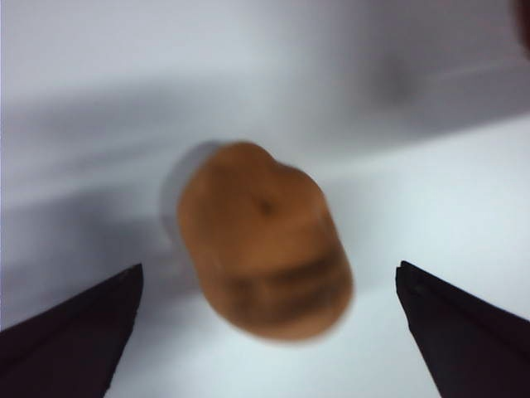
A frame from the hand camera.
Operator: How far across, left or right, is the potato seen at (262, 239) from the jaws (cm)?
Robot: Left: 0.4 cm
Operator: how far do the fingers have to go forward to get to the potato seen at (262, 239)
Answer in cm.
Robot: Around 3.1 cm
